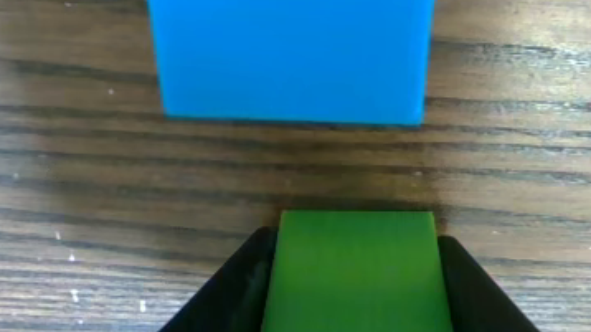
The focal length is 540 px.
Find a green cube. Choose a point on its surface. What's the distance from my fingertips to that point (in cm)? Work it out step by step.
Where the fingertips would meet: at (354, 259), depth ≈ 9.9 cm
Green cube: at (357, 317), depth ≈ 7.3 cm
Ahead = object depth - fingertip depth = 7.3 - 9.9 = -2.6 cm
Right of the fingertips ≈ 0.0 cm
Down from the fingertips ≈ 0.0 cm
Distance = √(ahead² + right² + down²) = √((-2.6)² + 0.0² + 0.0²) = 2.6 cm
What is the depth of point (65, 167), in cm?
9.0
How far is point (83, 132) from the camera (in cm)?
8.7
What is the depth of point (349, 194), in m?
0.093
